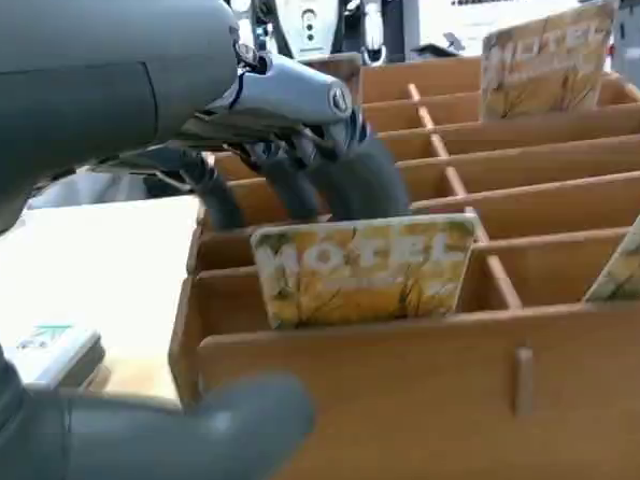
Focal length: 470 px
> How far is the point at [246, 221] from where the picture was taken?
Roughly 19.5 cm.
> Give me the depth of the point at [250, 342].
Its depth is about 13.4 cm.
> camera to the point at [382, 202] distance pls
It's 13.9 cm away.
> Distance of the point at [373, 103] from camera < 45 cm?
Yes.
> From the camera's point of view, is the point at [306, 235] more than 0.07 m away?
Yes.
